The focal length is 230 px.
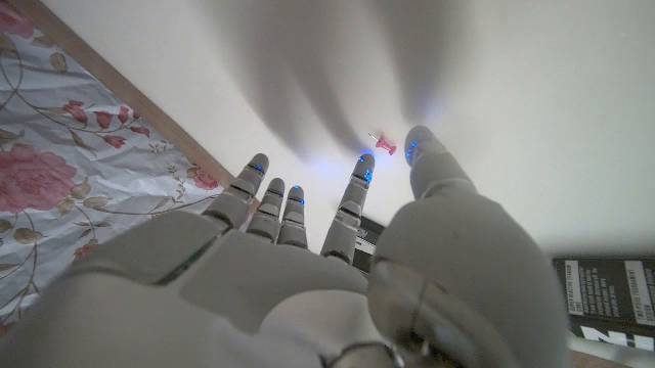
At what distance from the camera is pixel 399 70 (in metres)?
0.126

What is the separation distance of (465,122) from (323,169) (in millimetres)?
132

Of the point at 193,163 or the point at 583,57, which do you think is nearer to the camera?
the point at 583,57

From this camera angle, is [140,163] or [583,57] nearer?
[583,57]

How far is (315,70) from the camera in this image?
0.488 ft

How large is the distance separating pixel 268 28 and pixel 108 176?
0.372 m

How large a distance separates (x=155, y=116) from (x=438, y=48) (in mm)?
398

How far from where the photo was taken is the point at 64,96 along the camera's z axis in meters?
0.322

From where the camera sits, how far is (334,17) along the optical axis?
120 mm

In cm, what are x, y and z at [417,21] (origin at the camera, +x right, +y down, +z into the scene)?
(4.0, -7.3, 10.6)

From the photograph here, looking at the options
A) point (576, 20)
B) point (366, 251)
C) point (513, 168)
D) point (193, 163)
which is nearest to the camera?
point (576, 20)

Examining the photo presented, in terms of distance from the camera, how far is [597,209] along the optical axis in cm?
13.6

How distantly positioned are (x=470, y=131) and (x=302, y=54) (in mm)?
111

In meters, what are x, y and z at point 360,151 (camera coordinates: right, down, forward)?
(0.024, -0.031, 0.188)

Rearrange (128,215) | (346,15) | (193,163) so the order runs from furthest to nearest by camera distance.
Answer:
(193,163) → (128,215) → (346,15)

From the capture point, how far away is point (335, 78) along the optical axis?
14.7 centimetres

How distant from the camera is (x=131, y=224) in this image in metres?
0.368

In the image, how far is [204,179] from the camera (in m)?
0.445

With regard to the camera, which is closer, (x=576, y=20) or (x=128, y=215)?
(x=576, y=20)

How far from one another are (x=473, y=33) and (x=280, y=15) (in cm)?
10.1

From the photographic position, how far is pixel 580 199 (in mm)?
136

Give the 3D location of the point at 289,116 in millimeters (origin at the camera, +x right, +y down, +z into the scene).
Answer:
(-36, -59, 193)

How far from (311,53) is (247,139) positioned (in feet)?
0.458
